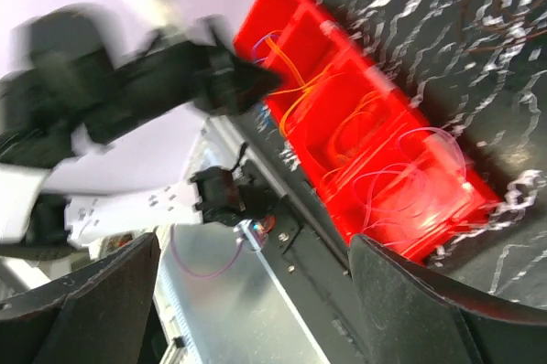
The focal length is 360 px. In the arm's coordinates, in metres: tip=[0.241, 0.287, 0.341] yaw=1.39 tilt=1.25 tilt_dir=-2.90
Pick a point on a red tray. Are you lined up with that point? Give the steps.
Red tray: at (417, 213)
Where the gripper would land if lowered straight down: (518, 245)
Offset right in the image ≈ -0.100 m
Offset up in the image ≈ 0.042 m
Image right, in the arm's axes = (cos(yaw), sin(yaw)) = (cos(1.39), sin(1.39)) = (0.180, 0.984)
Image up, in the arm's axes = (-sin(yaw), cos(yaw)) = (-0.984, 0.180)
Move = offset right × image right + offset up × image up = -0.100 × (0.180, 0.984) + 0.042 × (-0.984, 0.180) = (-0.059, -0.091) m
Target = tip + move = (0.241, 0.287) + (-0.059, -0.091) = (0.182, 0.196) m
Distance to move = √((-0.059)² + (-0.091)²) = 0.108 m
Lined up (within 0.02 m)? 0.108 ≥ 0.02, so no
